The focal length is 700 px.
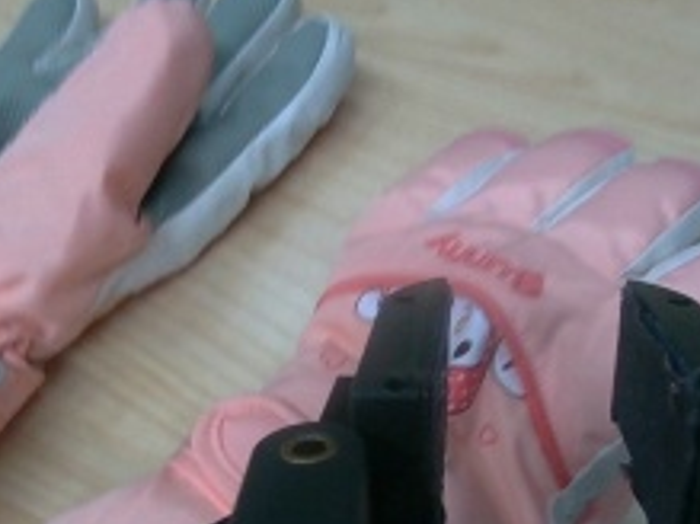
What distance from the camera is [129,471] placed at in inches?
7.55

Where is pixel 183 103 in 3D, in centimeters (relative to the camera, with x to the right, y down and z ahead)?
(-4.4, -4.3, 20.4)

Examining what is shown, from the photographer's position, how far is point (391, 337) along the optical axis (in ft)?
0.29

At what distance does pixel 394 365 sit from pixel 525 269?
0.09m

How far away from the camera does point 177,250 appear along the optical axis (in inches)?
8.36

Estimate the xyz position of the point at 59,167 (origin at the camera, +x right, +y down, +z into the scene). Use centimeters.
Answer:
(-7.1, -2.3, 18.8)

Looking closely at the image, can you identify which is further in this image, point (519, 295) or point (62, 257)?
point (62, 257)

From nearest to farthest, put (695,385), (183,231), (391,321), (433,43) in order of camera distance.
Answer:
(695,385) → (391,321) → (183,231) → (433,43)

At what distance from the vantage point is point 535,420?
138mm

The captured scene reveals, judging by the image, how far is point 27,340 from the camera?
189 mm

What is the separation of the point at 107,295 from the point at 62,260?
0.02 meters

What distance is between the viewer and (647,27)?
0.858ft

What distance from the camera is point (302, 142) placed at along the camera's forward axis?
8.95 inches

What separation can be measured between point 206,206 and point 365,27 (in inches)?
4.35

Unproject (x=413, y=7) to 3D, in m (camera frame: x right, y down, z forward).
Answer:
(0.026, -0.100, 0.281)

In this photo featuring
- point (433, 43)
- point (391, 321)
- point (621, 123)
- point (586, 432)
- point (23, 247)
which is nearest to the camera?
point (391, 321)

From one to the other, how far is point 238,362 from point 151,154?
61 millimetres

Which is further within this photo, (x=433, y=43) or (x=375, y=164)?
(x=433, y=43)

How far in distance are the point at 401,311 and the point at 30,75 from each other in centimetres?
19.1

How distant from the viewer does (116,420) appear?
0.659ft

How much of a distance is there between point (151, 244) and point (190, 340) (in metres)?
0.03

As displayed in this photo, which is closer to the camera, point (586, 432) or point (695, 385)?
point (695, 385)

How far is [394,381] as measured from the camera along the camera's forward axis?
0.08 meters
